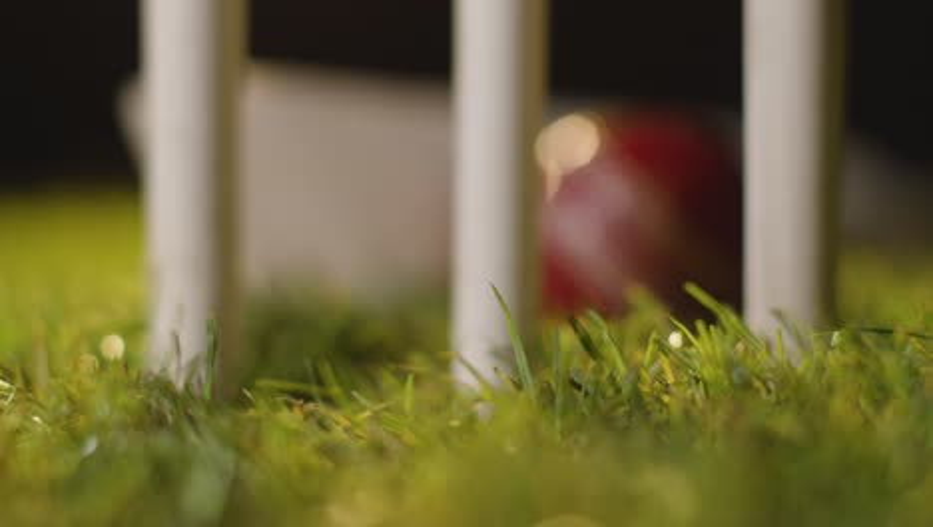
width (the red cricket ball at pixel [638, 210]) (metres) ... 0.07
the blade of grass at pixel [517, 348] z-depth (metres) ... 0.46
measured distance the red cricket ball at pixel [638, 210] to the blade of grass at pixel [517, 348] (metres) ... 0.19
